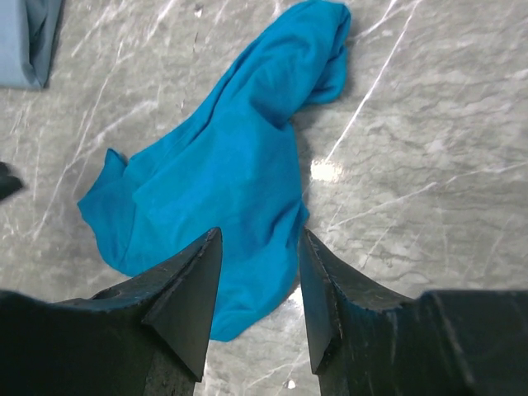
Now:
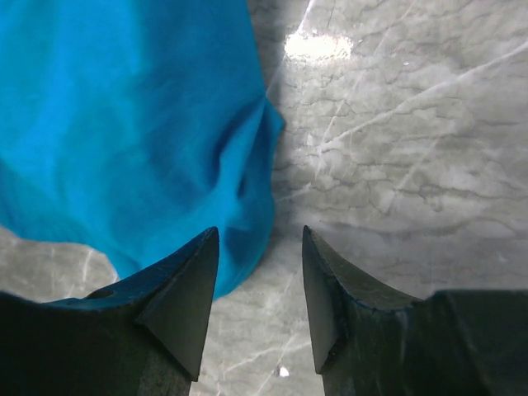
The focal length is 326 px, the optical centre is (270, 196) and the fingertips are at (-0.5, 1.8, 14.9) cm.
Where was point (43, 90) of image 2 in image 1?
[193, 181]
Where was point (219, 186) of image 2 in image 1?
[270, 243]
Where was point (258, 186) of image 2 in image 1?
[293, 245]
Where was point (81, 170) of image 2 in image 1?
[199, 224]
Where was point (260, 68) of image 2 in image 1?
[300, 184]
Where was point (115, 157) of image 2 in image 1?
[221, 219]
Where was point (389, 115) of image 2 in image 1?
[364, 214]
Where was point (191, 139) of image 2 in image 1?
[263, 214]
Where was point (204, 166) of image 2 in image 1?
[265, 231]
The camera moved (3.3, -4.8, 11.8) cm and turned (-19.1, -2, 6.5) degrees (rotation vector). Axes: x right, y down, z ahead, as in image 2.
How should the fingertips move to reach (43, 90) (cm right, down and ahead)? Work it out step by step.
Same point in image 1: (193, 181)
Lens distortion: small
Without the rotation = (193, 181) rotated by (19.1, 2, -6.5) degrees = (192, 76)
Parallax in x = 192 − 43 = 149 px
Pixels from centre = 192 − 270 = -78 px
Depth = (focal length × move right − pixels from centre × move ahead) ÷ parallax = (326 × 3.3 − (-78) × 11.8) ÷ 149 = (1075.8 − (-920.4)) ÷ 149 = 1996.2 ÷ 149 = 13.4 cm
Right of the camera ≈ -9.5 cm
Down from the camera ≈ -4.4 cm
From the fingertips = (right, down, depth) − fingertips = (-9.5, -4.4, 13.4) − (-0.5, 1.8, 14.9) = (-9.0, -6.2, -1.5) cm
Between the fingers? no
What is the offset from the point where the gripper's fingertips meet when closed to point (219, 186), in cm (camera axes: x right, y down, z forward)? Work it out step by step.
Same point in image 1: (270, 243)
Lens distortion: small
Without the rotation = (270, 243) rotated by (19.1, 2, -6.5) degrees = (281, 132)
Parallax in x = 281 − 219 = 62 px
Pixels from centre = 281 − 270 = 11 px
Depth = (focal length × move right − pixels from centre × move ahead) ÷ parallax = (326 × 3.3 − 11 × 11.8) ÷ 62 = (1075.8 − 129.8) ÷ 62 = 946 ÷ 62 = 15.3 cm
Right of the camera = (x − centre x) × depth ÷ focal length = (219 − 270) × 15.3 ÷ 326 = -2.4 cm
Down from the camera = (y − centre y) × depth ÷ focal length = (186 − 196) × 15.3 ÷ 326 = -0.5 cm
From the fingertips = (right, down, depth) − fingertips = (-2.4, -0.5, 15.3) − (-0.5, 1.8, 14.9) = (-1.9, -2.3, 0.4) cm
Between the fingers? no
